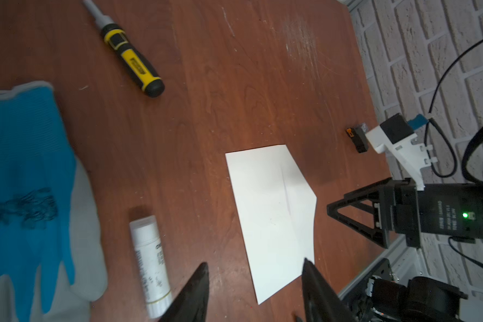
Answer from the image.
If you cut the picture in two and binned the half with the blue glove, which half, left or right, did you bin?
left
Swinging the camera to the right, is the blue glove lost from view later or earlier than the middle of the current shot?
earlier
